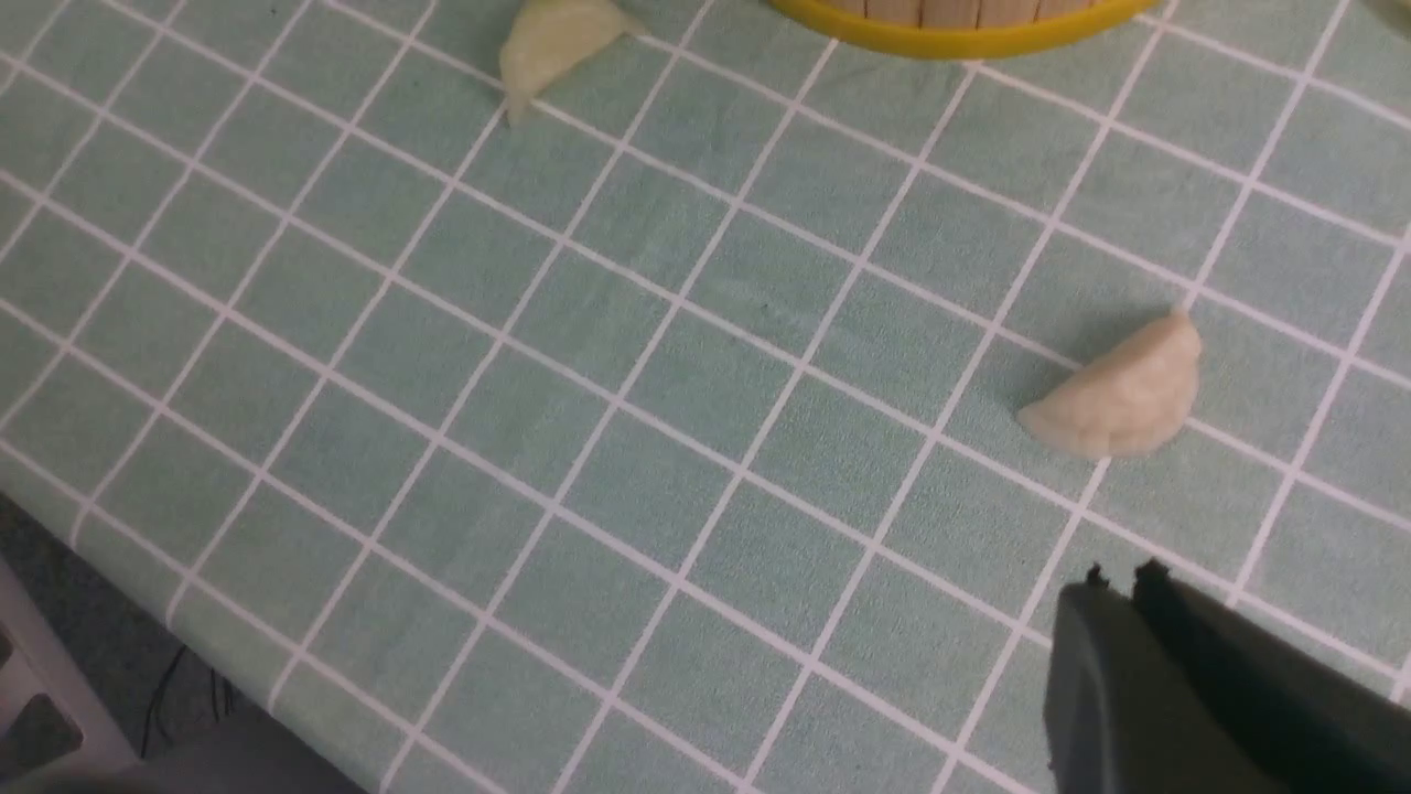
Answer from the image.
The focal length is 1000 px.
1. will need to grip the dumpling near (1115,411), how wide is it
About 32 mm.
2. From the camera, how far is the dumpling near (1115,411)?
About 286 mm.
